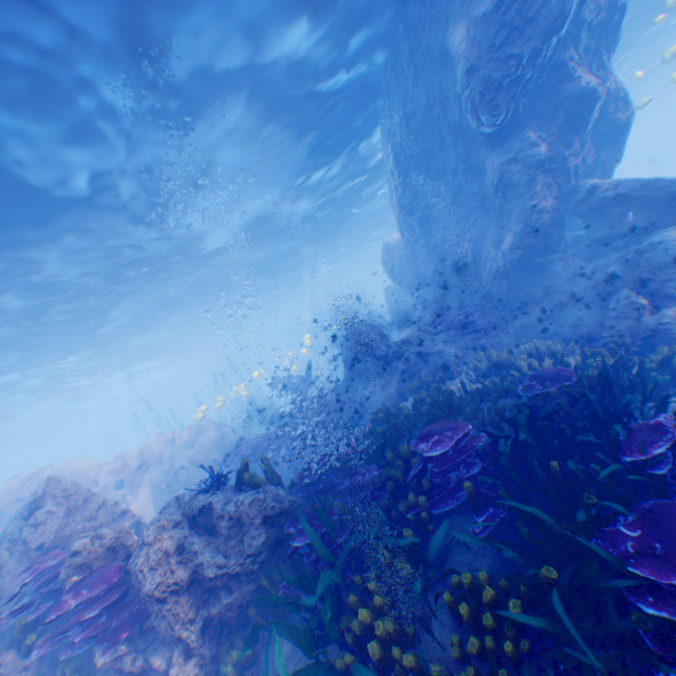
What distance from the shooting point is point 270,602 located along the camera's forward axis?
435cm

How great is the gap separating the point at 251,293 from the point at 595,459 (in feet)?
109

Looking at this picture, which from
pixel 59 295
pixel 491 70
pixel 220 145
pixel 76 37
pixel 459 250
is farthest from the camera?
pixel 59 295

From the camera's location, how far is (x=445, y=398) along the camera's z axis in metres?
8.26

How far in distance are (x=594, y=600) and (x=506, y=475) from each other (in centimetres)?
179

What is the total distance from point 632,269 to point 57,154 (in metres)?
16.4

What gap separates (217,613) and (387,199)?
2765 cm

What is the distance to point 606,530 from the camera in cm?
354

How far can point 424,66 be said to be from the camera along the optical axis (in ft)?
37.7

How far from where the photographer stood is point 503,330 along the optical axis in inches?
483

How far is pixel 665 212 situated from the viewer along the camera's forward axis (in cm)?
905

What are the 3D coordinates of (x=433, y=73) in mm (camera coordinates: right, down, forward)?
(3224, -8923, 11398)

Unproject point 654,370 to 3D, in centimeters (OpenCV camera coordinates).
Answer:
(656, 67, 700)

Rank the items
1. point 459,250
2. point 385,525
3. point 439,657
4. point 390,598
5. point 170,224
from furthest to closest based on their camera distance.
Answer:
point 170,224
point 459,250
point 385,525
point 390,598
point 439,657

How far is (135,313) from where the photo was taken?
24031 mm

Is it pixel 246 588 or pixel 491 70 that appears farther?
pixel 491 70

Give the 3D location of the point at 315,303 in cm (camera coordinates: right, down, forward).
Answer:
(-341, -515, 5075)

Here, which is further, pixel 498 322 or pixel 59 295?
pixel 59 295

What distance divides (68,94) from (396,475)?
11.3 metres

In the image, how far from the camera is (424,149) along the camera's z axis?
1374cm

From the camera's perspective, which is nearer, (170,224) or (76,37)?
(76,37)

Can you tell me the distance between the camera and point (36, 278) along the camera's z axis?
14430mm

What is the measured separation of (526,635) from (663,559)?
153 centimetres
